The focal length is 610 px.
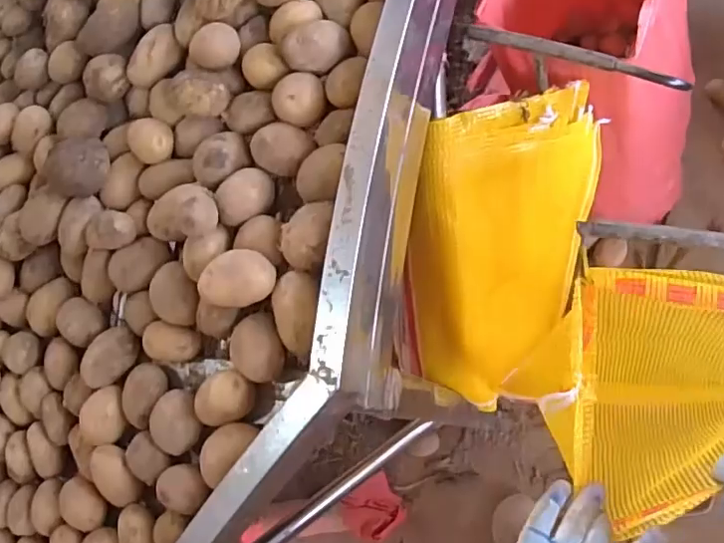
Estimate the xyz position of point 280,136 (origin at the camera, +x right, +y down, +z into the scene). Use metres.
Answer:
(-0.072, -0.111, 0.500)

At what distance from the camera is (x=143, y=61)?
553mm

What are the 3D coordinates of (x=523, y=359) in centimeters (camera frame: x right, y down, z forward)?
(21.1, 11.5, 77.4)

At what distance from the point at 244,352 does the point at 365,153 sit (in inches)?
6.77

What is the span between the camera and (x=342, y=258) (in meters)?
0.440

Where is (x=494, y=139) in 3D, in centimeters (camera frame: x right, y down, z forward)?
(13.1, -13.8, 61.6)

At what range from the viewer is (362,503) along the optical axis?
1166mm

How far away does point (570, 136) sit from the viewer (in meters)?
0.656

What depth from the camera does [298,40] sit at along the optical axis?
48.8cm

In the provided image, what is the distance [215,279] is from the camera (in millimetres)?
460

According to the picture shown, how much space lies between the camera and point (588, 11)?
2.662 feet

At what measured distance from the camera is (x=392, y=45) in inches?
18.30

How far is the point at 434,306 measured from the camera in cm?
70.1
